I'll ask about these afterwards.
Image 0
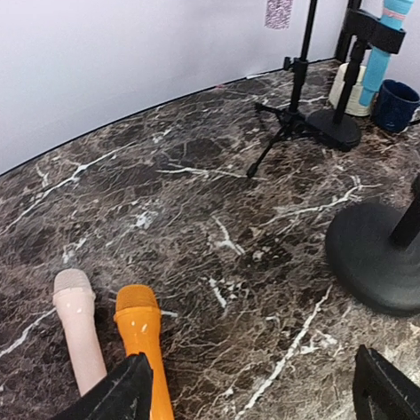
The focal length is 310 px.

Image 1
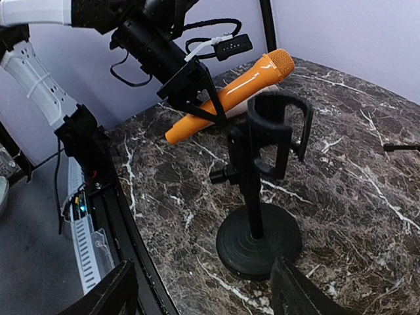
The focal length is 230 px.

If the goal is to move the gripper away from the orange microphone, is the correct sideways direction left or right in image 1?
Left

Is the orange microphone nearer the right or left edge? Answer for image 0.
Left

